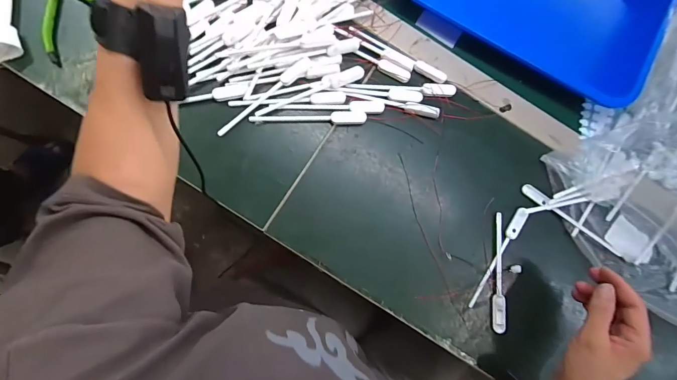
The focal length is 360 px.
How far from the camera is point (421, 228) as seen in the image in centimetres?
45.3

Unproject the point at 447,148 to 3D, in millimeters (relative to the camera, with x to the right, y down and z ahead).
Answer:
(143, -54, 477)

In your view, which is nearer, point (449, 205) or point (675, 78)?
point (449, 205)

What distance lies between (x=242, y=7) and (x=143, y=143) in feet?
0.79

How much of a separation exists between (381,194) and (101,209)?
29.6 cm

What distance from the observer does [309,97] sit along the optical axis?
45.7 cm

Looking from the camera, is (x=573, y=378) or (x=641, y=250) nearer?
(x=573, y=378)

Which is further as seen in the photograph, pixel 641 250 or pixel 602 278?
pixel 641 250

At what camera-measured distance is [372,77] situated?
481 millimetres

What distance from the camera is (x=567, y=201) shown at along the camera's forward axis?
0.47 metres

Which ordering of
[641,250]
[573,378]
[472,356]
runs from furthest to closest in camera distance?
[641,250]
[472,356]
[573,378]

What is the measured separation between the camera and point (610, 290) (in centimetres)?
38.1

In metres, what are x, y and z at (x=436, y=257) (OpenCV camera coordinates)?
(0.121, 0.085, 0.451)

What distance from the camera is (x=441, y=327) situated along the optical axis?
43.7 cm

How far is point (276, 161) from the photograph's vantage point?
45.1cm

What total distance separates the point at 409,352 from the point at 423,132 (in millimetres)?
338

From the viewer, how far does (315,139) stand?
457 millimetres

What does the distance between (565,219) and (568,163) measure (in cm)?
7.3

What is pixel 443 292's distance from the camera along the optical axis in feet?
1.46

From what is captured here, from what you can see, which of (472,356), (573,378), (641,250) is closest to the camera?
(573,378)

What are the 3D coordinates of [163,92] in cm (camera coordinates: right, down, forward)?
(-13.7, -7.7, 28.6)

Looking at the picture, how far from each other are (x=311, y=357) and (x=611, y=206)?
43.5 cm

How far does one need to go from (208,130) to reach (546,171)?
439 millimetres
